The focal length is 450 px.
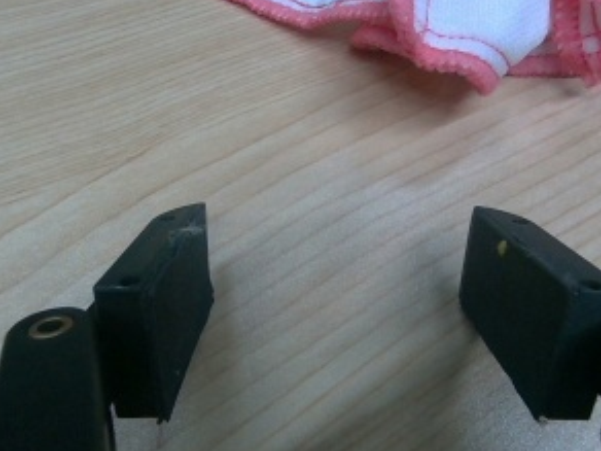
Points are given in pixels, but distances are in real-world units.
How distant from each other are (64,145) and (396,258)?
0.319 ft

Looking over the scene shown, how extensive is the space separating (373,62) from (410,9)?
0.033 m

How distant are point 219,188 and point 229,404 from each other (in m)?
0.055

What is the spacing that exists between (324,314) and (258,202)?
0.113ft

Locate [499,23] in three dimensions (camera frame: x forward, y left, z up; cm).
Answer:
(11.2, -5.0, 5.1)

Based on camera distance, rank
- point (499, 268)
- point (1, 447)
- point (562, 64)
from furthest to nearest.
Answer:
1. point (562, 64)
2. point (499, 268)
3. point (1, 447)

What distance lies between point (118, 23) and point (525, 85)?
136 mm

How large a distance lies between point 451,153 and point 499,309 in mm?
58

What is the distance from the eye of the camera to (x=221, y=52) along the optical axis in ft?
0.476

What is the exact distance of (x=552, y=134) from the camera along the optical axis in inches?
5.12

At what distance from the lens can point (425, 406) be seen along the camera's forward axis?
0.309ft

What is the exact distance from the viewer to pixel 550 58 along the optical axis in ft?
0.457

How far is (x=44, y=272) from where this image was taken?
10.8 cm

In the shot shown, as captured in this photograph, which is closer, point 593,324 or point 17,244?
point 593,324

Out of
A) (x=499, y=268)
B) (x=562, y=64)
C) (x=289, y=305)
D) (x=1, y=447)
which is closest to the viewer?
(x=1, y=447)

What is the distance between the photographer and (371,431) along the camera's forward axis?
92 mm

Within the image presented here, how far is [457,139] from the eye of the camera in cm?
12.9

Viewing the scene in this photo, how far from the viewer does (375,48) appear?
0.448 feet

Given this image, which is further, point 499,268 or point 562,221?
point 562,221

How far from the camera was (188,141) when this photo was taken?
12.7 centimetres

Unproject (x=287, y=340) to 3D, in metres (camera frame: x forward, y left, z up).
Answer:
(0.101, 0.003, -0.026)

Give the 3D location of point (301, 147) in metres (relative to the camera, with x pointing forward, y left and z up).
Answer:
(0.127, 0.000, 0.022)

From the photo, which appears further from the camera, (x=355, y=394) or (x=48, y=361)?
(x=355, y=394)
